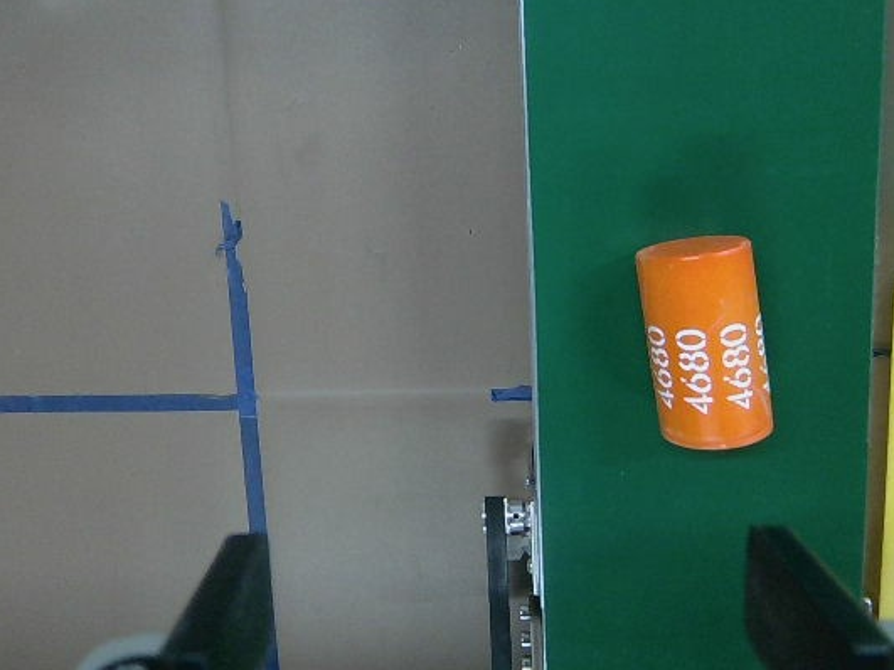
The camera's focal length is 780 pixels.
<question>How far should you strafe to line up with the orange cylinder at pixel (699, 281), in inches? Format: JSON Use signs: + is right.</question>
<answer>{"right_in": 3.4}</answer>
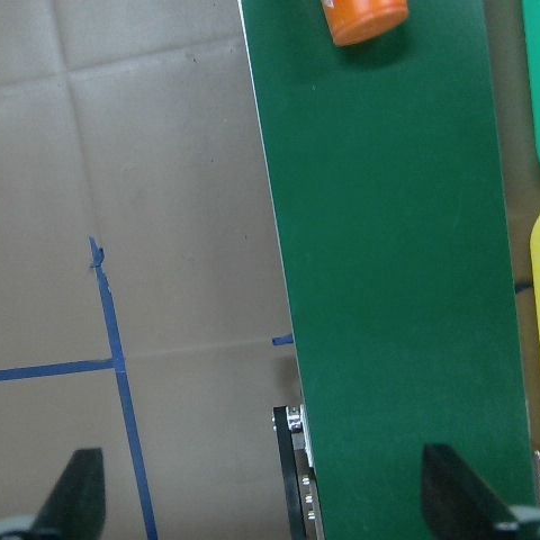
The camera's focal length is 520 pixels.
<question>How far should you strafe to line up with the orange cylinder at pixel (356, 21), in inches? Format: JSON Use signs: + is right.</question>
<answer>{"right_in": 2.6}</answer>
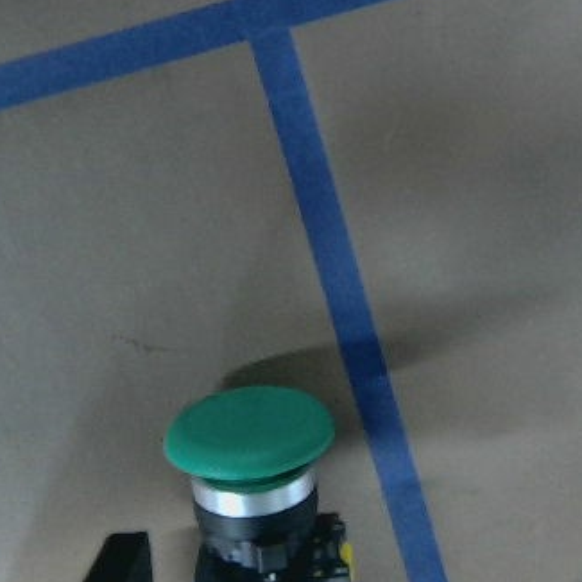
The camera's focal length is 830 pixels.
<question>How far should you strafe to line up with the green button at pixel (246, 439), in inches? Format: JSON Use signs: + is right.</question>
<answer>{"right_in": -1.3}</answer>
